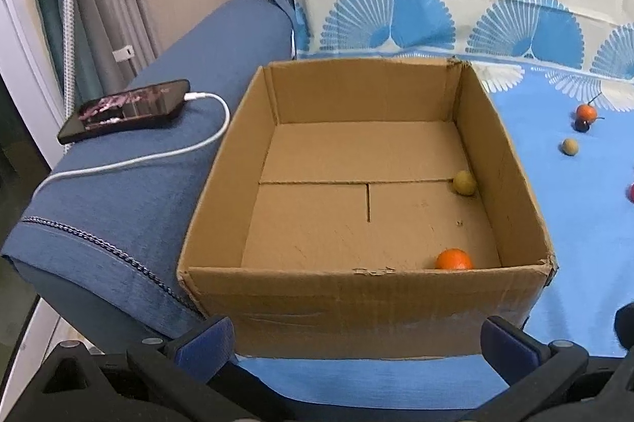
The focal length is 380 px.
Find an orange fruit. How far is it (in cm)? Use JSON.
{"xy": [453, 258], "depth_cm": 33.6}
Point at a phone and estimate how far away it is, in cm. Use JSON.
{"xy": [150, 106], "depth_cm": 34.1}
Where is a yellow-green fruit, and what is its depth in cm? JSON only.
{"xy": [464, 184], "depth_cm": 42.7}
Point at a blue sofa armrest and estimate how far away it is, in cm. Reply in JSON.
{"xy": [96, 244], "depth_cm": 25.0}
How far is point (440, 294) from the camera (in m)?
0.266
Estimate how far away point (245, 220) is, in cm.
40.6
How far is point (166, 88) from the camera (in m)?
0.364
